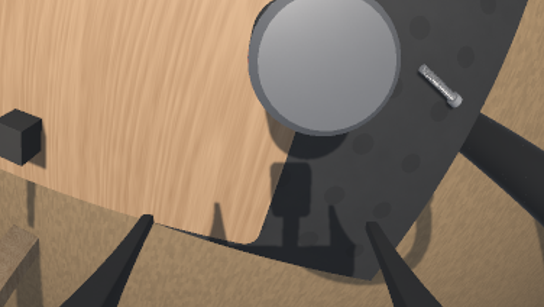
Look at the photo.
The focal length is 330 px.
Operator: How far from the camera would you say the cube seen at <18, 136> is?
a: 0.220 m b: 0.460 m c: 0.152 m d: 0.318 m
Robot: a
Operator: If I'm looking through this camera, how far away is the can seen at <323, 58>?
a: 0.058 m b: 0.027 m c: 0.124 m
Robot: c
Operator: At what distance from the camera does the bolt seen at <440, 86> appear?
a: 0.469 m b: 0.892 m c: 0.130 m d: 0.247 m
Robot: d
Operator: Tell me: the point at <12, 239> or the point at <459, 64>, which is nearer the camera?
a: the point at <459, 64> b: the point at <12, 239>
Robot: a
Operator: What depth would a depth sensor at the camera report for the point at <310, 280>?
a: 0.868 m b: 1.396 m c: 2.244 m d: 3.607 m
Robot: b
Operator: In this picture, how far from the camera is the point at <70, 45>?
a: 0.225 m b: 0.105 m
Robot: a
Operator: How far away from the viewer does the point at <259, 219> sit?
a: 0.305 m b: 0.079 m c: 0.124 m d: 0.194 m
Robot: a
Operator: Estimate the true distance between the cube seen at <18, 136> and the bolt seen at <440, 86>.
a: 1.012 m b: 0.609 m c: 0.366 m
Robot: c
